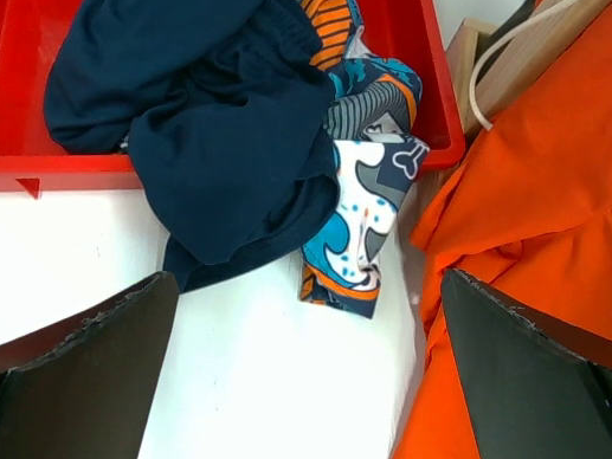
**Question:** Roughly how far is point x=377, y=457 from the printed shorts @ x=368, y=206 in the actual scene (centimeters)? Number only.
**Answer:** 19.6

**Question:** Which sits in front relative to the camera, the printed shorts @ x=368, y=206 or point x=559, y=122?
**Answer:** point x=559, y=122

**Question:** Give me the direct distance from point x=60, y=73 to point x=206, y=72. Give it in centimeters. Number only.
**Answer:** 12.3

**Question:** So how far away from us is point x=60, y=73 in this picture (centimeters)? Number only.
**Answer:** 38.7

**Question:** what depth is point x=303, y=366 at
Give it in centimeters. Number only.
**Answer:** 37.7

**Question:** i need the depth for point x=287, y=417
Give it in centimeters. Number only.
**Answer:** 36.2

